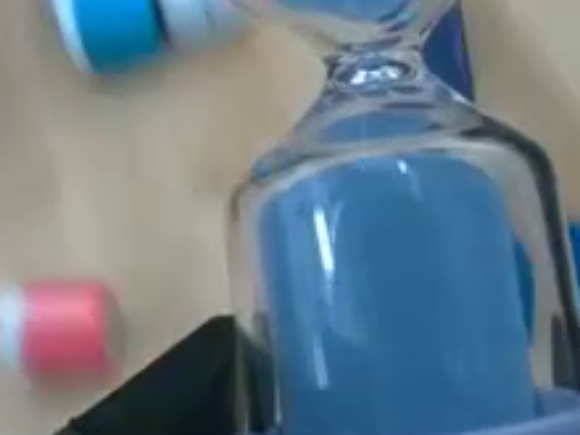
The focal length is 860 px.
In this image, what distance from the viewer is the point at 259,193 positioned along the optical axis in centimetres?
8.6

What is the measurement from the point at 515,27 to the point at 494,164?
312 millimetres

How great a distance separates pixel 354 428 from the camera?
0.08 metres

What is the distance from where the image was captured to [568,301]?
0.279 ft

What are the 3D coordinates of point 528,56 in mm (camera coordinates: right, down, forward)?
(104, -70, 365)

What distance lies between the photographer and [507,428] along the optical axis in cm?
7.3

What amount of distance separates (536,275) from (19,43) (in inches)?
13.48

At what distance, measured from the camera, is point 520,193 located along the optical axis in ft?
0.28

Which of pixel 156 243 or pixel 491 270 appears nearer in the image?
pixel 491 270

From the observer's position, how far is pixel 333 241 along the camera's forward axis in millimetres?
80

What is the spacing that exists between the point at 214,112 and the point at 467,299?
291 millimetres

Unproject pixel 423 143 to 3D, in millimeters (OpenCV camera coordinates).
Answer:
(13, -7, 83)

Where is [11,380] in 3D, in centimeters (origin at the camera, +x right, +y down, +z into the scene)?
(-9.8, 5.8, 30.9)

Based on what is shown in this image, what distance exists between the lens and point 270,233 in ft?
0.27

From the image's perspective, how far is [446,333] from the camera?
0.252 ft

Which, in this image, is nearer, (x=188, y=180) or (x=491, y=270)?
(x=491, y=270)

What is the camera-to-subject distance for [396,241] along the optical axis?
0.08 metres

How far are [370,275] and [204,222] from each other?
0.26 m

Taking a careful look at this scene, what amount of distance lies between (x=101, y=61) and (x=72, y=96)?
19 mm
